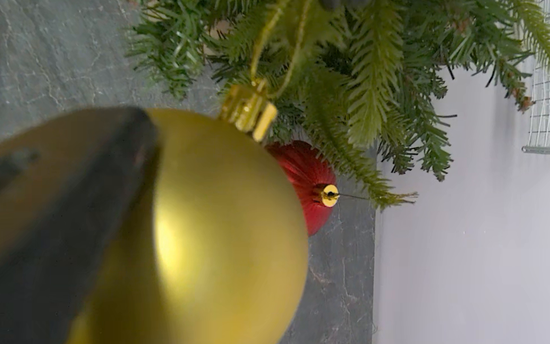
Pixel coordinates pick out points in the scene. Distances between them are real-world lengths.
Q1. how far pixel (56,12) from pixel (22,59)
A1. Approximately 45 millimetres.

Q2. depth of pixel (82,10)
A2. Approximately 367 millimetres.

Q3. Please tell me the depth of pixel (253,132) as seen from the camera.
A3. Approximately 87 millimetres.

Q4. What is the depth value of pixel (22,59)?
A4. Approximately 346 millimetres.

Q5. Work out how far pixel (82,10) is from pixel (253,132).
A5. Approximately 337 millimetres.

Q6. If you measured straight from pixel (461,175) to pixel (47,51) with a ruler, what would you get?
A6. Approximately 475 millimetres.

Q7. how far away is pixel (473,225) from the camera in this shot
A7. Approximately 489 millimetres.

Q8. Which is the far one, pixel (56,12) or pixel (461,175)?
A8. Pixel (461,175).

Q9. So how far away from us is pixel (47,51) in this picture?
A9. Approximately 354 millimetres.

